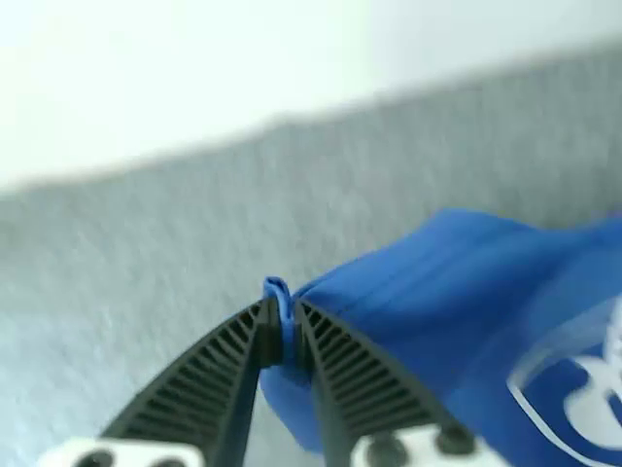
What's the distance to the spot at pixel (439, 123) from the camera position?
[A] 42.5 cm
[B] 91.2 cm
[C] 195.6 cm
A

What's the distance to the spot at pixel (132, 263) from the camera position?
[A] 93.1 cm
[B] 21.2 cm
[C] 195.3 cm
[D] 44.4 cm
D

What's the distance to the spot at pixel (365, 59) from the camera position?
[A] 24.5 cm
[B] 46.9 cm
B

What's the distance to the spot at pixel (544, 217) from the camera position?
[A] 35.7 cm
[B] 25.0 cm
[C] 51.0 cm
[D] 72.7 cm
A

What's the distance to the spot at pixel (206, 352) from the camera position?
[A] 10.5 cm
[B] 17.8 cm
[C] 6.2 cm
A

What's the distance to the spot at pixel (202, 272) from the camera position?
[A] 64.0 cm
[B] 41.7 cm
B

